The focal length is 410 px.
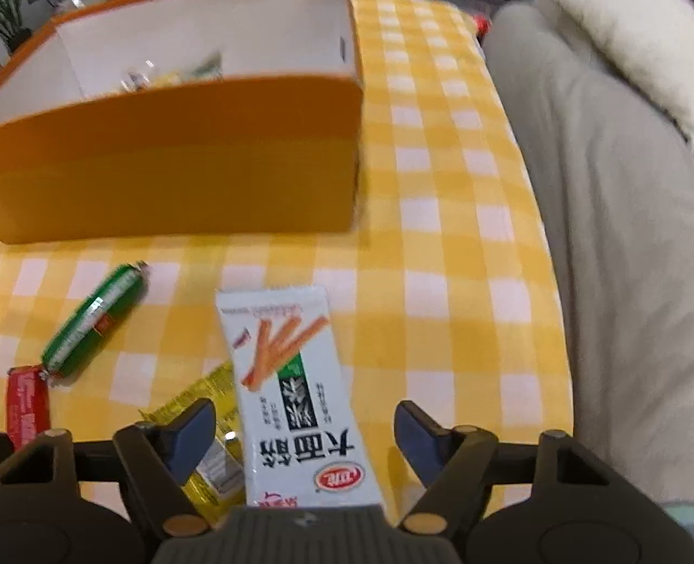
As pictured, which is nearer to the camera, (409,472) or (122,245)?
(409,472)

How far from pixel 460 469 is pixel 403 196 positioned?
23.5 centimetres

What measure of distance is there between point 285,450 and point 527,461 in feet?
0.38

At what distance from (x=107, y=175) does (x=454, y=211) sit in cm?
22.9

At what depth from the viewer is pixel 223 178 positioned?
219 millimetres

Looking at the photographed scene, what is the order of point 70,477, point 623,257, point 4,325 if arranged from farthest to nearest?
point 623,257
point 4,325
point 70,477

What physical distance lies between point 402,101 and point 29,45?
0.36 meters

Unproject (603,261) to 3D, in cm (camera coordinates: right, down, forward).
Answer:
(28.7, -2.7, 39.1)

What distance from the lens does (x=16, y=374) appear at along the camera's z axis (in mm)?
186

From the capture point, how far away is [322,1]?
30.5 centimetres

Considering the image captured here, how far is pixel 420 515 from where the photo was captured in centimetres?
5.9

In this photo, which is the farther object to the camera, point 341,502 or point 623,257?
point 623,257

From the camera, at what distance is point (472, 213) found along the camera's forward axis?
0.28m

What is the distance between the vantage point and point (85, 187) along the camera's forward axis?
0.21 meters

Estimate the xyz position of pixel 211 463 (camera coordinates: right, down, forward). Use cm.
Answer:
(-6.3, 8.6, 17.3)

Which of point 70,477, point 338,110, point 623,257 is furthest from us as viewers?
point 623,257

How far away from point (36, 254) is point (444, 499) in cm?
32.0

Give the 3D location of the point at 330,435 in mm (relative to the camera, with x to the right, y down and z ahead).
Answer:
(-7, 70, 178)

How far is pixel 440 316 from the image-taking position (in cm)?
23.7

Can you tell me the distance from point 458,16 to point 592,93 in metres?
0.23

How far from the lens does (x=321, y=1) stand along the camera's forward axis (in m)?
0.30

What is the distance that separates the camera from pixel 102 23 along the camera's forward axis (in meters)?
0.29

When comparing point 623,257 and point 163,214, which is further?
point 623,257
